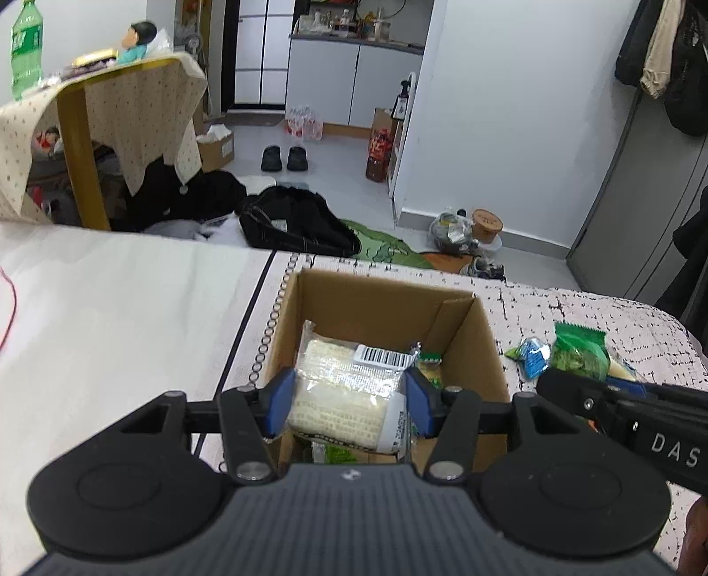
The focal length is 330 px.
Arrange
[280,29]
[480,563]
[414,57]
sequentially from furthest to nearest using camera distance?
[280,29]
[414,57]
[480,563]

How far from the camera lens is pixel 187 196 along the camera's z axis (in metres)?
1.120

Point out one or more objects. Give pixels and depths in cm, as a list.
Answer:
- cardboard box (480, 350): 24.2 cm

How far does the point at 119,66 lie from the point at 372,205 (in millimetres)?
1269

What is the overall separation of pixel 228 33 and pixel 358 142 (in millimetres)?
1640

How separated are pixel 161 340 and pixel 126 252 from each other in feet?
0.604

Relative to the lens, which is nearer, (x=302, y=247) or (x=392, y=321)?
(x=392, y=321)

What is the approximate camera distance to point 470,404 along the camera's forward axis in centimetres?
9.1

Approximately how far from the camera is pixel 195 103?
0.603 metres

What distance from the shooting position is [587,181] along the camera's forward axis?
1.153 m

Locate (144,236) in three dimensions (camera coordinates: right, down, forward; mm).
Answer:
(-307, -88, 418)

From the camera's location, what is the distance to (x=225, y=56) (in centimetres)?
219.3

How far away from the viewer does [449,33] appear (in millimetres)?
880

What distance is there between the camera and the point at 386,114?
64.39 inches

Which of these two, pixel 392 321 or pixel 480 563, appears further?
pixel 392 321

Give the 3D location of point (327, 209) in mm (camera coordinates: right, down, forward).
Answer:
(-75, -289, 1086)

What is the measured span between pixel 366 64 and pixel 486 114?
1.269m

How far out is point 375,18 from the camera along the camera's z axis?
1897mm
